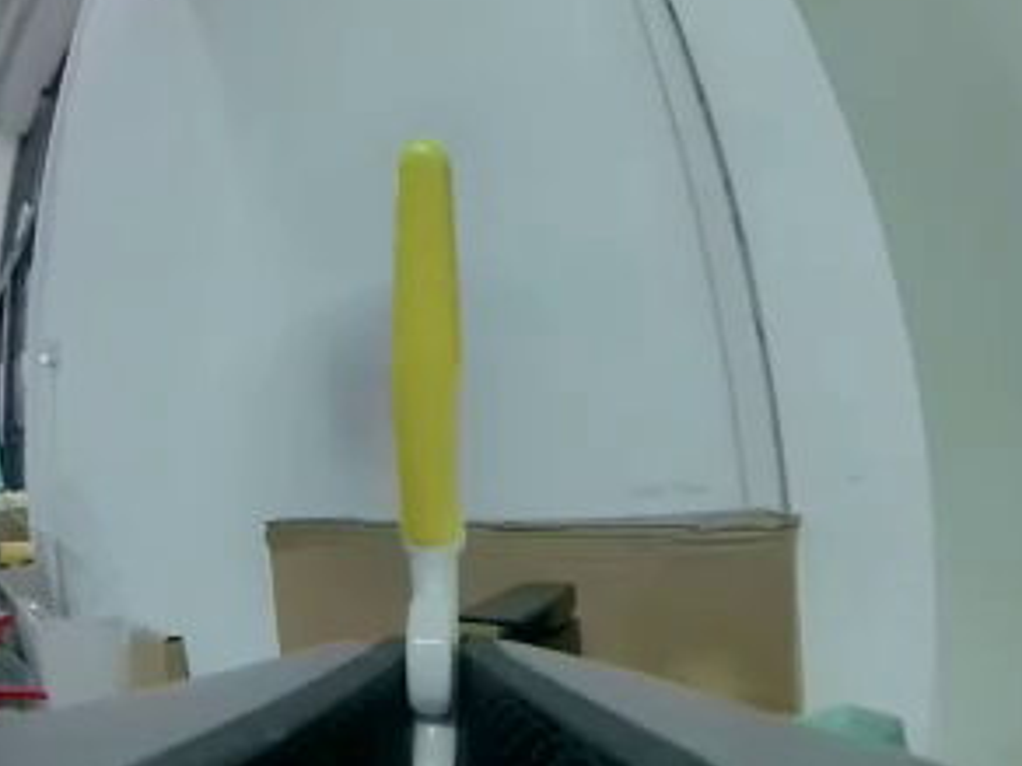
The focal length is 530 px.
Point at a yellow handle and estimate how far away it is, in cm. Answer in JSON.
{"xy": [428, 334], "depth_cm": 10.6}
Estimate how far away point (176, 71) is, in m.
1.077
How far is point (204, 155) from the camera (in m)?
0.921
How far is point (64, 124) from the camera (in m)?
1.884
